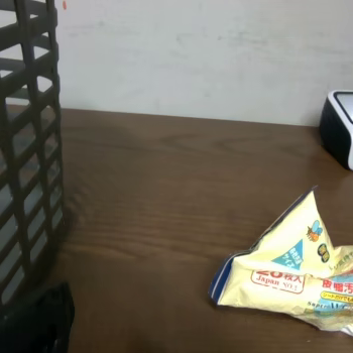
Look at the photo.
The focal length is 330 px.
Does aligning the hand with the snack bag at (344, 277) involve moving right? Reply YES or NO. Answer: YES
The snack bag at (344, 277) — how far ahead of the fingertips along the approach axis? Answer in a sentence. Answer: Depth-wise, along the approach, the snack bag at (344, 277) lies in front of the fingers by 12.1 cm.
